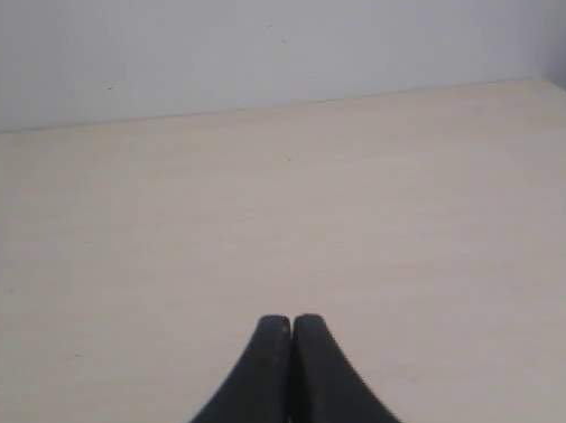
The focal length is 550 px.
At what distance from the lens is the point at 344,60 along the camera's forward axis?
0.635 m

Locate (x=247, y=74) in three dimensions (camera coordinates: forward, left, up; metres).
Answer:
(0.632, 0.041, 0.157)

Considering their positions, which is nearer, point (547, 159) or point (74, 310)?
point (74, 310)

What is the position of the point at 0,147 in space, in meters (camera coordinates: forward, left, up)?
(0.613, 0.310, 0.071)

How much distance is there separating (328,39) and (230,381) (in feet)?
1.882

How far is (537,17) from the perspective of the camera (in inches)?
24.67

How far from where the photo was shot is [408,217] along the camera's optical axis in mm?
454

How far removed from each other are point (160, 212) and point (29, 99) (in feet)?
0.847

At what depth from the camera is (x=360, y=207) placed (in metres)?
0.471

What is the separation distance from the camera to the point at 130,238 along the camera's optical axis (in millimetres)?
456

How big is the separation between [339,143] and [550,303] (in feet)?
0.888

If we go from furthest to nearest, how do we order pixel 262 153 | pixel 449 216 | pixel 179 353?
1. pixel 262 153
2. pixel 449 216
3. pixel 179 353

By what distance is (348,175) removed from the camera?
51.8cm

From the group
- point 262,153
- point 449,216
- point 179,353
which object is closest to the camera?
point 179,353

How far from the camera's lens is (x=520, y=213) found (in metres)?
0.449

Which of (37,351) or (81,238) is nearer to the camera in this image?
(37,351)

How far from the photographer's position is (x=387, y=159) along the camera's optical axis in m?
0.537

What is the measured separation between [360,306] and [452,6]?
39.6 centimetres

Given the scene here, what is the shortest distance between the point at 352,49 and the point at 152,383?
439 mm

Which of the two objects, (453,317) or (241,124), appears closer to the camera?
(453,317)

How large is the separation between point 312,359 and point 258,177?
435mm

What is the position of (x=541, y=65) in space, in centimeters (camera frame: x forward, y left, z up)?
(66.9, -31.3, 17.7)

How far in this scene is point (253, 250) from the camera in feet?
1.417
